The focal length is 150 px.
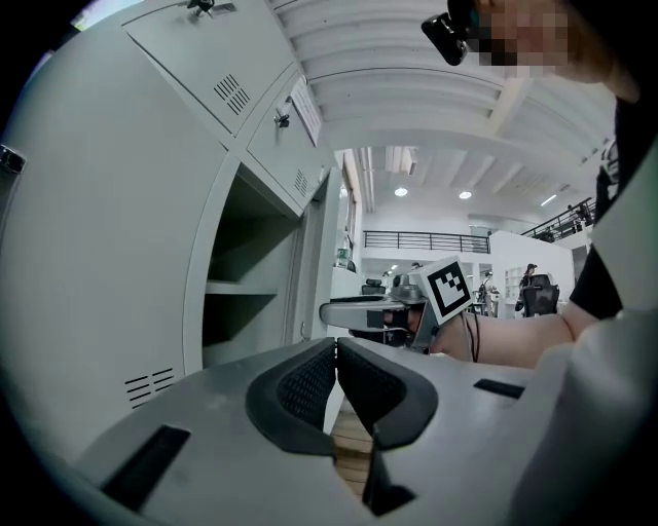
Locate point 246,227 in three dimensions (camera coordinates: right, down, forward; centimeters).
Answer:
(-31.2, -12.9, 51.8)

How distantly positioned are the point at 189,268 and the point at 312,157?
50.5 cm

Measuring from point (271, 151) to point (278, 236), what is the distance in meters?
0.252

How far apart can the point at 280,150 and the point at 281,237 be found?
250 millimetres

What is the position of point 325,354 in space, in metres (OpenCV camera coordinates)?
(-0.004, 0.059, 0.091)

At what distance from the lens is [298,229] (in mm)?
458

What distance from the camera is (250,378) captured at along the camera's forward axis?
51 mm

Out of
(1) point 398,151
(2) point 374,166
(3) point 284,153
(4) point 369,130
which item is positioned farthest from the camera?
(2) point 374,166

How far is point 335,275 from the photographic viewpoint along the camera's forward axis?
763mm

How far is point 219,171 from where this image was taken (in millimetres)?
180

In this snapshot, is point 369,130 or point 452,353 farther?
point 369,130

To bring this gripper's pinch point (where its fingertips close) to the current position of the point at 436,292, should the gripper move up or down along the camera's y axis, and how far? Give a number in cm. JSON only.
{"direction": "up", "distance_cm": 2.0}

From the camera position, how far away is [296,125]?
14.04 inches

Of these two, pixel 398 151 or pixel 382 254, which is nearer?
pixel 398 151

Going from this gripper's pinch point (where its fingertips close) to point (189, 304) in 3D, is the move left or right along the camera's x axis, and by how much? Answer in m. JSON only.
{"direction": "left", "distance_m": 0.191}

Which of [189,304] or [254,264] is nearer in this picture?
[189,304]

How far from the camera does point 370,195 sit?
5994 mm

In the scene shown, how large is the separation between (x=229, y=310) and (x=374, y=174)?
5837 mm

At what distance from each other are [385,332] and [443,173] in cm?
610.4

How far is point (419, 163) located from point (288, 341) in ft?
18.670

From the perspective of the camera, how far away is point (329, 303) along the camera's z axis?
191mm

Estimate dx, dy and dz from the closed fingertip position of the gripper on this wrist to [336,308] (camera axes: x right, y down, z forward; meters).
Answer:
(-0.002, 0.002, 0.073)

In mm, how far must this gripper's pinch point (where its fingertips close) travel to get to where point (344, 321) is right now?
72

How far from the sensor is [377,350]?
8.2cm

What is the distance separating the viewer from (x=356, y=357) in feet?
0.273

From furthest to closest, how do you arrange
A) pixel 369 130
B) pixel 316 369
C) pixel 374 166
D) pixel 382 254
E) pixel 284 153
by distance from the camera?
1. pixel 382 254
2. pixel 374 166
3. pixel 369 130
4. pixel 284 153
5. pixel 316 369

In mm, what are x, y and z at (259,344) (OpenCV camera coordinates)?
(-227, 258, 429)
